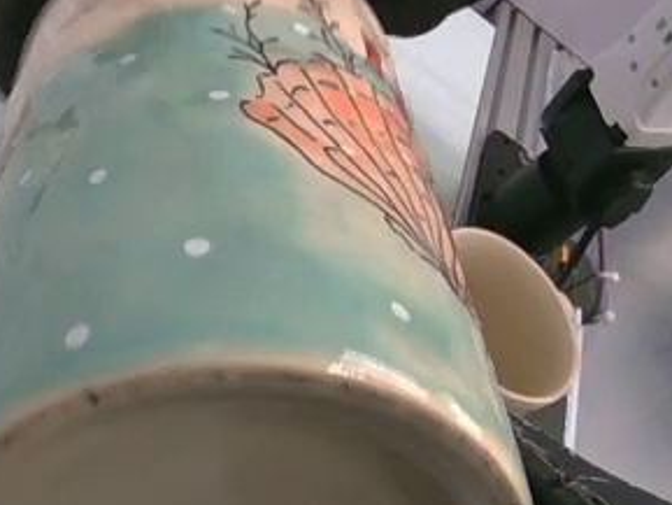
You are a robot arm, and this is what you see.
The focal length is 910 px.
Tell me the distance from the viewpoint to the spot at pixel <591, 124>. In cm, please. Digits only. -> 60.9
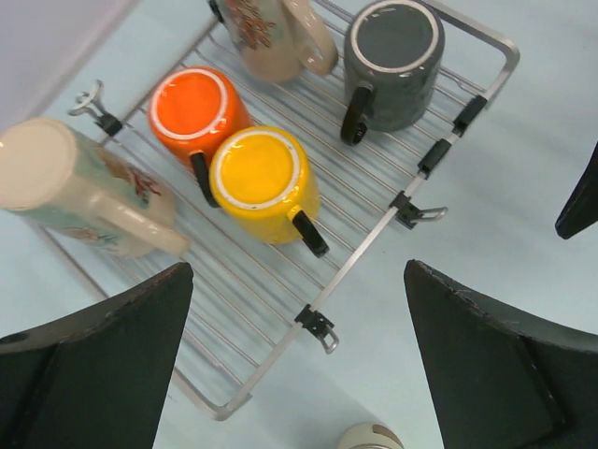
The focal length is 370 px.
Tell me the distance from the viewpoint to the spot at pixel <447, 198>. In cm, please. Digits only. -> 39.4
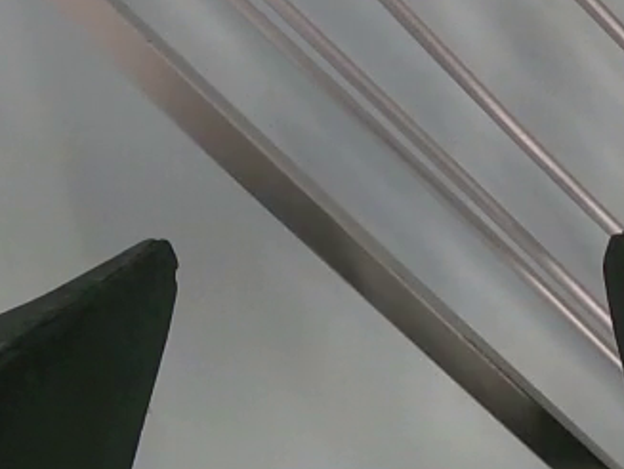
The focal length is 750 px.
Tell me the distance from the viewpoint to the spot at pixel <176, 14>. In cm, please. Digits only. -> 20.1
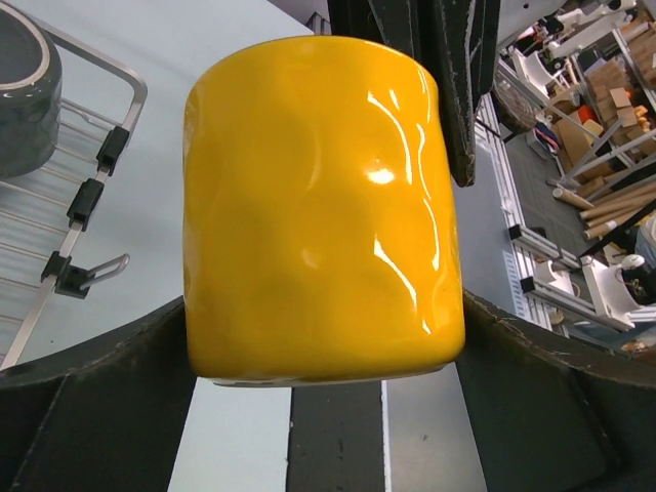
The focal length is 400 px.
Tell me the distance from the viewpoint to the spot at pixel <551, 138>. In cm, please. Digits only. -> 411.9
